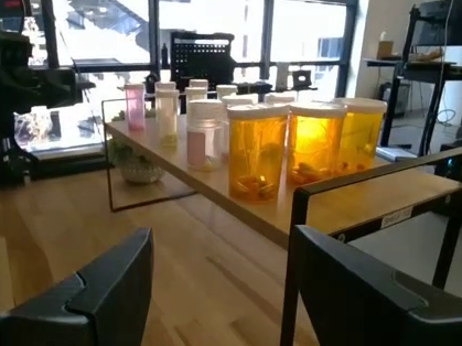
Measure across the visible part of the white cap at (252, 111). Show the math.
Actual span ≈ 4.4 cm
Edge pixels: (228, 113), (288, 109)
Apparent span = √((288 - 228)² + (113 - 109)²) = 60 px
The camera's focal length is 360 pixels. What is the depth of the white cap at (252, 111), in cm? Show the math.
Depth = focal length × actual span / apparent span = 360 × 4.4 / 60 = 26.4 cm
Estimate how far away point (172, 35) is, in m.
2.347
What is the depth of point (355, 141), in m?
0.293
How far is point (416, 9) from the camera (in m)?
2.838
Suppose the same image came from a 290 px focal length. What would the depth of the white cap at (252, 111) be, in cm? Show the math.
Depth = focal length × actual span / apparent span = 290 × 4.4 / 60 = 21.3 cm
